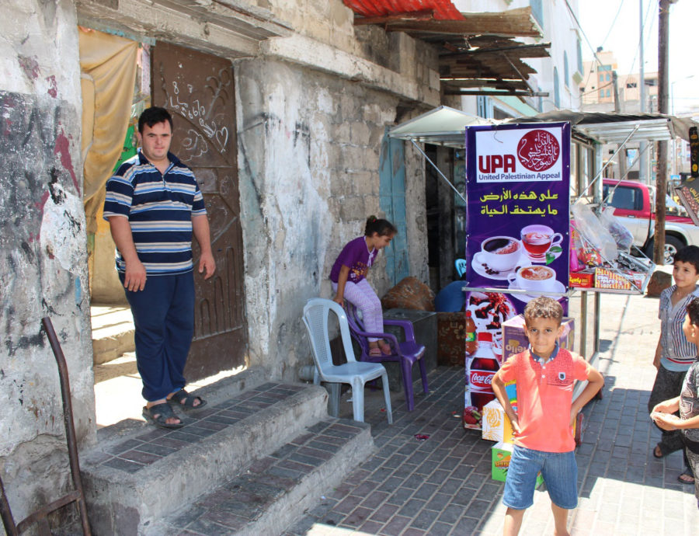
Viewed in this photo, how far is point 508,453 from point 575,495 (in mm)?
956

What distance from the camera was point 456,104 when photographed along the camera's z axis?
30.8 ft

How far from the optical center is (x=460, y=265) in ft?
27.5

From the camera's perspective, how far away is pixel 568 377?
289 cm

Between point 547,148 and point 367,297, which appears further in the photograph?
point 367,297

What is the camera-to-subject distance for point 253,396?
4.36 meters

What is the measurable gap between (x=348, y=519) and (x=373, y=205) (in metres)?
3.65

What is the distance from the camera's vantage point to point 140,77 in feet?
15.3

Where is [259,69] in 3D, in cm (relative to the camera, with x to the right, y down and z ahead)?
(-68, -150, 467)

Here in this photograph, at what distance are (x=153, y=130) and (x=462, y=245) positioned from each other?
21.8 feet

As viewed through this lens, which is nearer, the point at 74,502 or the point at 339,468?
the point at 74,502

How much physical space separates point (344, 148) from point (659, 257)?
9061 millimetres

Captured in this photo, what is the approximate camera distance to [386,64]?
650 centimetres

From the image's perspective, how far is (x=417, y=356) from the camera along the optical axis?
5.21 metres

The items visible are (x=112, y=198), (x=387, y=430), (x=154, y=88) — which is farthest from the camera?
(x=387, y=430)

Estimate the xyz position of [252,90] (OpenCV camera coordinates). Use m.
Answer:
(-0.74, -1.35, 4.68)

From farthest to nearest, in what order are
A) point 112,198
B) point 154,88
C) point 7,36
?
point 154,88, point 112,198, point 7,36

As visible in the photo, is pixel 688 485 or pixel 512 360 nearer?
pixel 512 360

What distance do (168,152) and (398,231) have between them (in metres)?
3.86

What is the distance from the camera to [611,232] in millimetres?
6078

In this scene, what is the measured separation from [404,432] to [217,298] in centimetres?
174

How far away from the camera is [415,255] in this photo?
7.57m

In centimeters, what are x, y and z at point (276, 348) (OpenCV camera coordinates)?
(-57, 64, 488)
